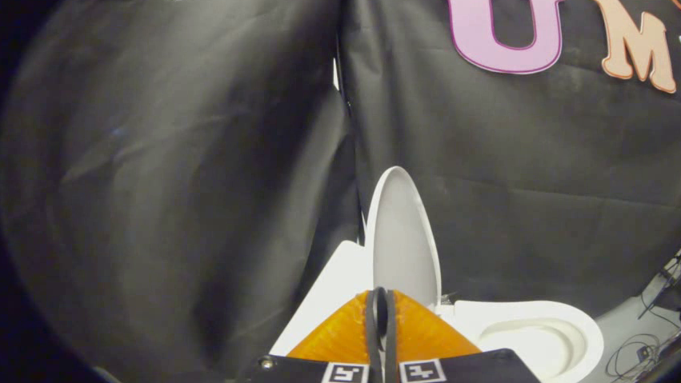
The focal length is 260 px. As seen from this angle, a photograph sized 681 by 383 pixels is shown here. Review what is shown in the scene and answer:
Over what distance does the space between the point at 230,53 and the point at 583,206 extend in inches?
33.97

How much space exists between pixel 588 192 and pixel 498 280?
400 millimetres

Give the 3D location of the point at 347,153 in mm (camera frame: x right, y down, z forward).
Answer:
(15, -96, 561)

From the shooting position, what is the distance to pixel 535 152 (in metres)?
0.47

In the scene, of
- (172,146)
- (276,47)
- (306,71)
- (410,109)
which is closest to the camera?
(172,146)

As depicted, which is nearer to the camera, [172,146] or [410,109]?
[172,146]

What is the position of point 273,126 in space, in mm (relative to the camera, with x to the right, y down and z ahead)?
(-115, -120, 406)

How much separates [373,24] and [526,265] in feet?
2.79

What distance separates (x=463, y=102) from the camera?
1.675 feet

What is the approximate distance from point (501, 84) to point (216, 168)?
1.970 feet

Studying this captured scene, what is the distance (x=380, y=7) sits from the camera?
1.554ft

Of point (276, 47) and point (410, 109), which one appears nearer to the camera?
point (276, 47)

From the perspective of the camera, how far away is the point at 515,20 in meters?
0.36

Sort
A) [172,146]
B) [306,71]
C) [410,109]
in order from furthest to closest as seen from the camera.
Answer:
1. [410,109]
2. [306,71]
3. [172,146]

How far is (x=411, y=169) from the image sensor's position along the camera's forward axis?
2.000ft

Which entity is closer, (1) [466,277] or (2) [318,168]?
(2) [318,168]

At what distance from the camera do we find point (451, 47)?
1.547ft

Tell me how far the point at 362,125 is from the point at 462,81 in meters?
0.27

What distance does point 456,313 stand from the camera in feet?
1.51

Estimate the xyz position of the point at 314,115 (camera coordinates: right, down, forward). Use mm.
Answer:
(-57, -173, 496)

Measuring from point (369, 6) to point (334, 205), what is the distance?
1.802ft

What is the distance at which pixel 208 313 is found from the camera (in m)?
0.32

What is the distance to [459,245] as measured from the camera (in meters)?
0.64
